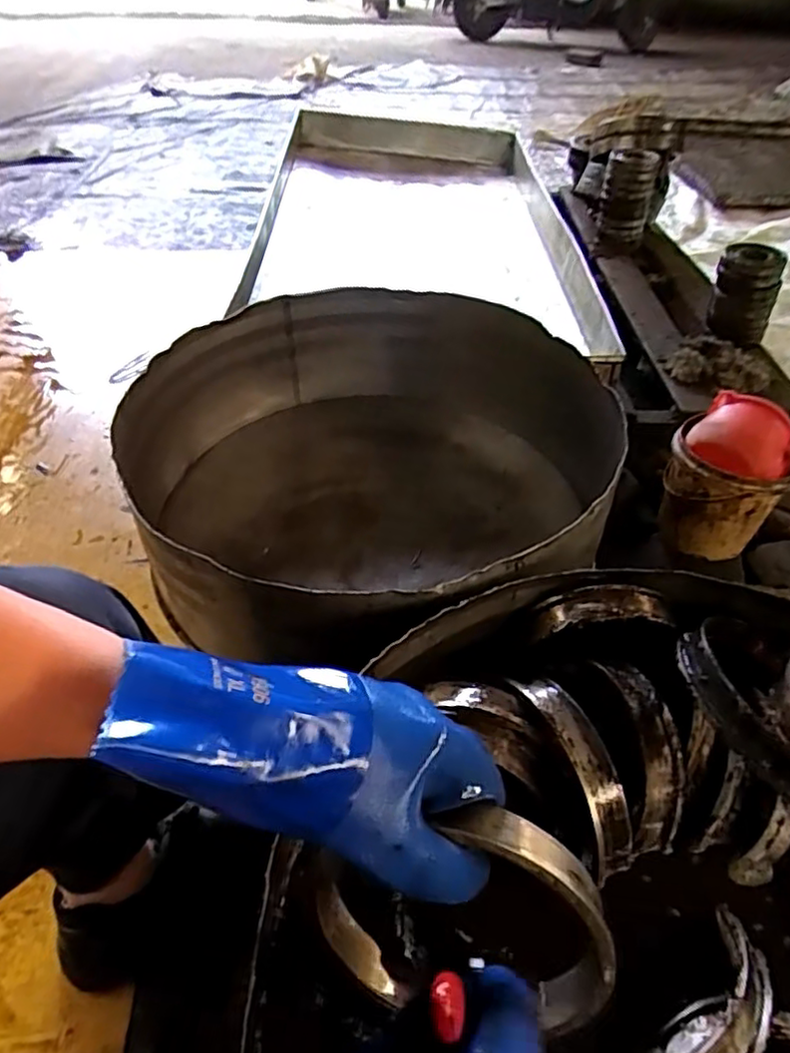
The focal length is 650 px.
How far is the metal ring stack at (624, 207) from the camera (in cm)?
161.5
